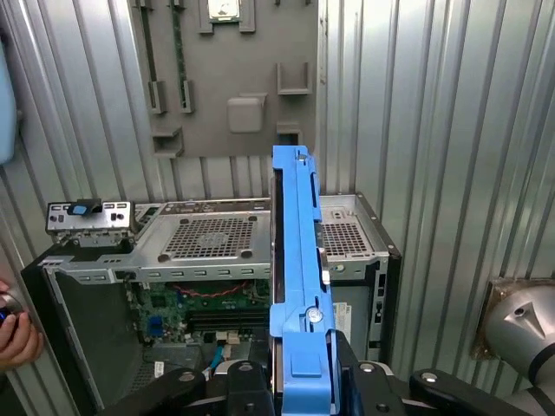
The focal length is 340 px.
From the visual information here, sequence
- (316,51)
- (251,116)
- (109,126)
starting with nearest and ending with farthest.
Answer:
(251,116) < (316,51) < (109,126)

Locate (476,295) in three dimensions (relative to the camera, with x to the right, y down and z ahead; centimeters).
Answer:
(31.7, 12.9, 53.7)

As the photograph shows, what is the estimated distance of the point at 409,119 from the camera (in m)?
0.431

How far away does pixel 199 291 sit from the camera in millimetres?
521

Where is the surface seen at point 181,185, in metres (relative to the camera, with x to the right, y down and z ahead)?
(-0.128, -0.039, 0.467)

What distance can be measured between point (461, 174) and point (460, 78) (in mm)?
124

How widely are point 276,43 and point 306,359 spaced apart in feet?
1.199

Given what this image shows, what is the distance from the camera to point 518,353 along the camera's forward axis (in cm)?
50.0

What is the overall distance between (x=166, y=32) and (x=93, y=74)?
0.353 feet

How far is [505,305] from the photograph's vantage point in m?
0.523

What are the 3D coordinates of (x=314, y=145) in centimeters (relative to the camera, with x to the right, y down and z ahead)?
(5.0, -8.9, 44.3)

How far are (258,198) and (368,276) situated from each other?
0.201 metres

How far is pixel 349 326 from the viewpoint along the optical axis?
36.3 centimetres

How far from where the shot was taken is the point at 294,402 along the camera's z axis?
11.2 cm

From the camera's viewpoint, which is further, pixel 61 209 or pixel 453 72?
pixel 453 72

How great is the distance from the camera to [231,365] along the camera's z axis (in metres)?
0.112

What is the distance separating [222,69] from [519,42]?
348mm

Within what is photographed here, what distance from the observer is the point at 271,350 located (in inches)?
4.98

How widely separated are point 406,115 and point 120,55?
0.355 metres

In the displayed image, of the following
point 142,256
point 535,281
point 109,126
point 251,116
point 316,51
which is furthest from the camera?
point 535,281

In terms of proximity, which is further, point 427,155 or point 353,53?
point 427,155

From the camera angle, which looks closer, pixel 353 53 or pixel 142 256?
pixel 142 256

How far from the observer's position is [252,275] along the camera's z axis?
321 millimetres
